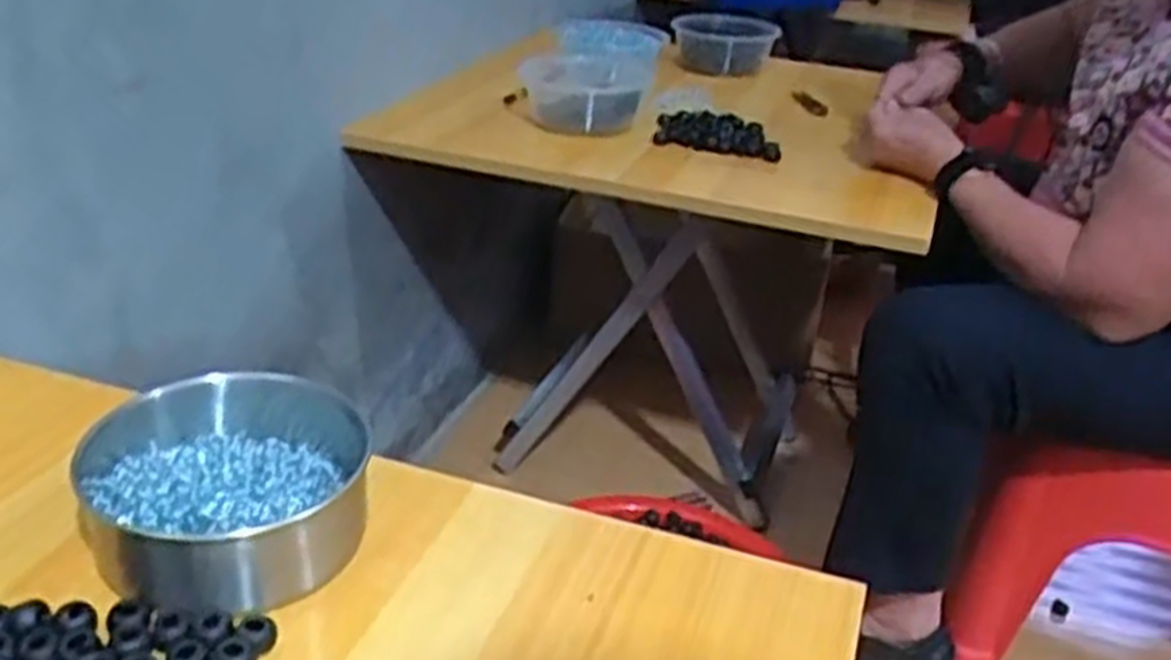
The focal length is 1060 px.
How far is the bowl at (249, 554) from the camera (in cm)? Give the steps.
Endpoints: (72, 487), (366, 487)
Actual size ≈ 14.3 cm
Apparent size = 366 - 72 = 294 px
Depth = focal length * actual size / apparent size = 1060 * 14.3 / 294 = 51.6 cm
